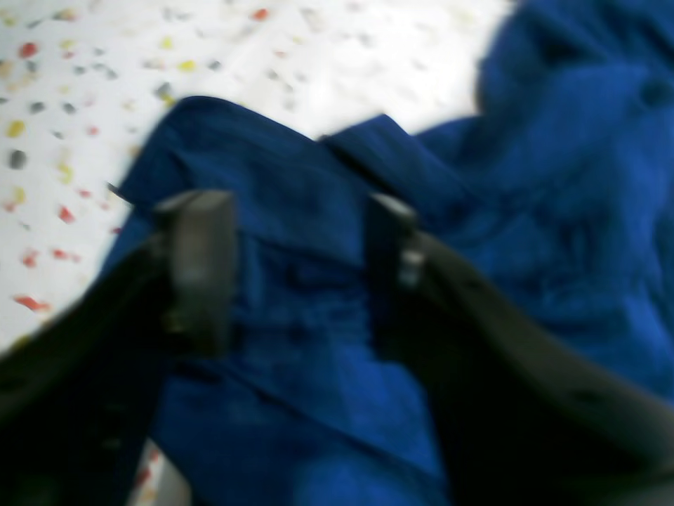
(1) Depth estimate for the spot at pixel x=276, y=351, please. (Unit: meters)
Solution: 0.206 m.
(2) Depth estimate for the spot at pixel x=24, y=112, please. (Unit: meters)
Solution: 0.241 m.
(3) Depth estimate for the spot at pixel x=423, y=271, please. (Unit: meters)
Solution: 0.091 m.
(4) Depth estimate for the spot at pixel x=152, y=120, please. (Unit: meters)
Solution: 0.240 m.
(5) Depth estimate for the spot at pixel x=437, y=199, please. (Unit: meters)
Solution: 0.213 m.
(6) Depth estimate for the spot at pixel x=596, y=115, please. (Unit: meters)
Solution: 0.205 m.
